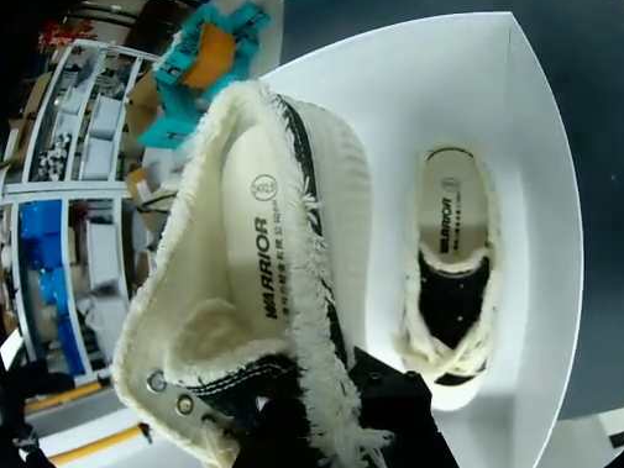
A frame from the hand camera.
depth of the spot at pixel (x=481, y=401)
20.5 cm
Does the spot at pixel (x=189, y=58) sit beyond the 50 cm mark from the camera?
Yes
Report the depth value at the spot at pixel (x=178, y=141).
149.9 cm
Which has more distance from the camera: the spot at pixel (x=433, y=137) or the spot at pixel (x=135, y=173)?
The spot at pixel (x=135, y=173)
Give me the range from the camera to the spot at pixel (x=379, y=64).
17.7 cm
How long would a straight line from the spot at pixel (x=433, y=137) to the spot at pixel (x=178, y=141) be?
169.7 cm
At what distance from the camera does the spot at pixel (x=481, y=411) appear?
20.2 cm
